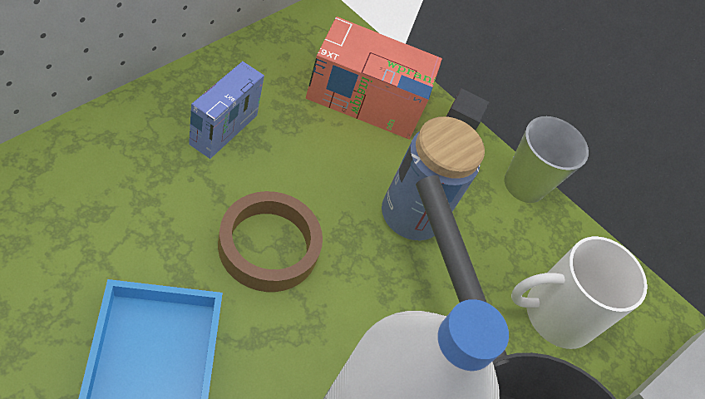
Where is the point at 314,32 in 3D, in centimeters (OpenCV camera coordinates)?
(-4.8, -20.9, 85.7)

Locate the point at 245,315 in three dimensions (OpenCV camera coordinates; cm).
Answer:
(-9.9, 10.7, 63.0)

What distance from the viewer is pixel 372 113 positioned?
779 mm

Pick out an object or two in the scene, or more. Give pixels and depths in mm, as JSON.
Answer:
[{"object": "cup", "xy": [552, 146], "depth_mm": 777}, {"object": "box", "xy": [372, 77], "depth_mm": 737}]

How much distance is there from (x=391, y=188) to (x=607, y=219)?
0.636 m

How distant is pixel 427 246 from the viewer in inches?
28.31

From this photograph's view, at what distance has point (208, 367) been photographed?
1.876 ft

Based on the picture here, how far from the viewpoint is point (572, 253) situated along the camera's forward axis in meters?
0.640

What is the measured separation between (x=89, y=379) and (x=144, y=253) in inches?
5.27

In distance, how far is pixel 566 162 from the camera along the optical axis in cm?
76.6

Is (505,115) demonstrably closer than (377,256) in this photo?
No

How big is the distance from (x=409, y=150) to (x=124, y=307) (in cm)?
29.6

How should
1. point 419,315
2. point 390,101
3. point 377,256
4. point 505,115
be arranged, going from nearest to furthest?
point 419,315 < point 377,256 < point 390,101 < point 505,115

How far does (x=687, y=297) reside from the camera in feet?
3.772

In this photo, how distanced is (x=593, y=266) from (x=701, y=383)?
149mm

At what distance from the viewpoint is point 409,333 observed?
35.7 cm

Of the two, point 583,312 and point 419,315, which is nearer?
point 419,315

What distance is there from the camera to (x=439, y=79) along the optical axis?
1.295m
